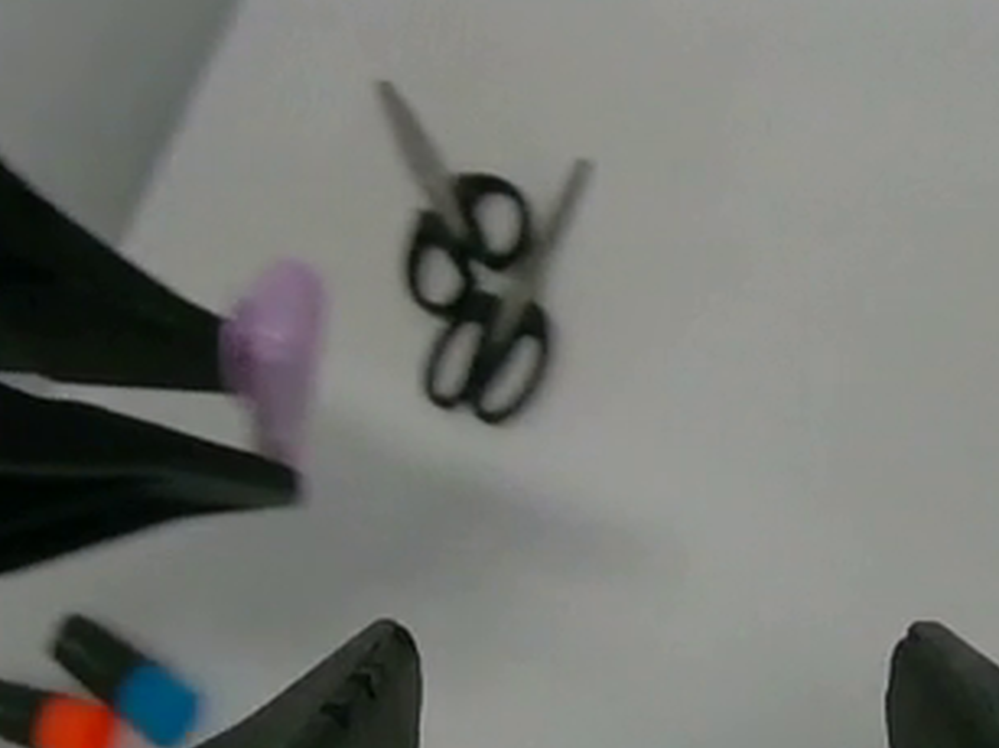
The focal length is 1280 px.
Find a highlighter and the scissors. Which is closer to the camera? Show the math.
Highlighter: at (281, 352), depth ≈ 25.1 cm
Scissors: at (476, 281), depth ≈ 53.2 cm
Comparison: 25.1 < 53.2
Closer: highlighter
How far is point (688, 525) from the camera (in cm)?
43.9
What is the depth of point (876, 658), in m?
0.387
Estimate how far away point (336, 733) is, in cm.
11.0
